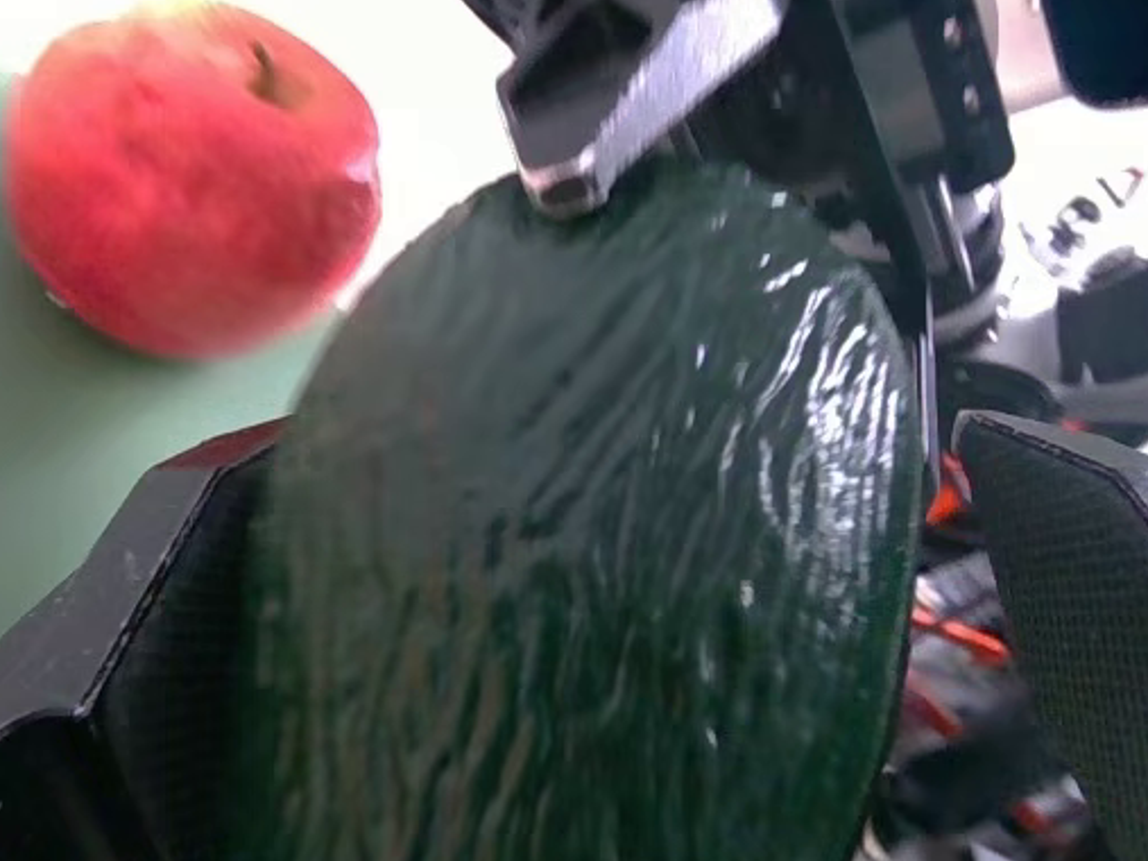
Does the pinkish-red apple measure wider than 6 centimetres across? Answer in JSON.
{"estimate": true}
the depth at the pinkish-red apple? Use centimetres. Answer in JSON.
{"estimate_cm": 16.6}
